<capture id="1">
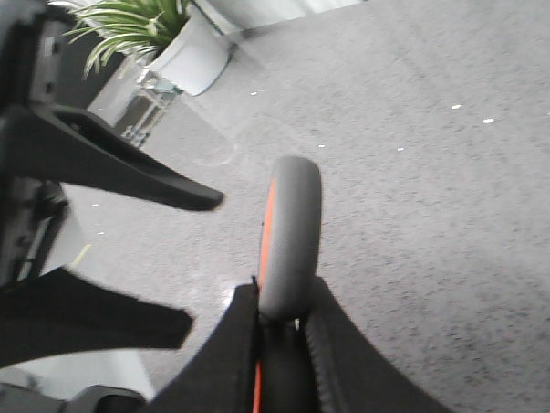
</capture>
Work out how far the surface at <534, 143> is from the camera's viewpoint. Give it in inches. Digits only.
14.4
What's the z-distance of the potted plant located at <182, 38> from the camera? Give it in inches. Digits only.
39.8
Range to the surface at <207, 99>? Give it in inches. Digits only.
40.8
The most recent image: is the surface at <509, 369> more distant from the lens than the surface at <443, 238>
No.
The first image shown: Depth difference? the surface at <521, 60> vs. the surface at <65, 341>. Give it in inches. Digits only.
10.0
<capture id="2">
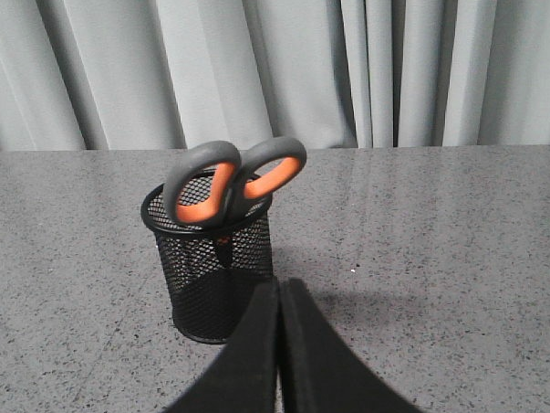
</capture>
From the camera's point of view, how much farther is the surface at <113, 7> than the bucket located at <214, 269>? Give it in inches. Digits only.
11.3
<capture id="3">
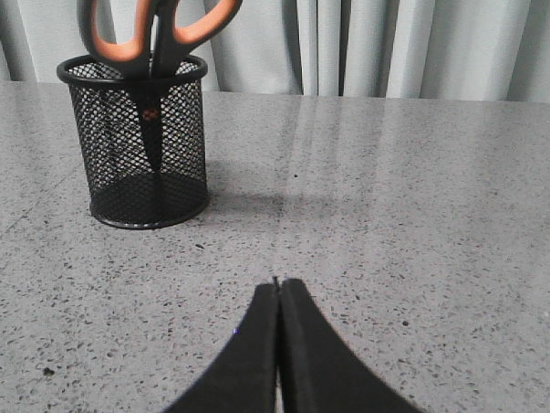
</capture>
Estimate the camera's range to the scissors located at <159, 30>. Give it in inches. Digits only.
8.8
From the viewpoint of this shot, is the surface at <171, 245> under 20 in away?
Yes.
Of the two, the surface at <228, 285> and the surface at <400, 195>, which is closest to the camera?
surface at <228, 285>
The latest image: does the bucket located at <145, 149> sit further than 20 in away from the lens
No.
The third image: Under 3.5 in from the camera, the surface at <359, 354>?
No.
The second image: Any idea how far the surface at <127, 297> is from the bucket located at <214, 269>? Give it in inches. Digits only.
4.8
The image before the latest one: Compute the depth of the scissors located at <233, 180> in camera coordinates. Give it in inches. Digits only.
9.2
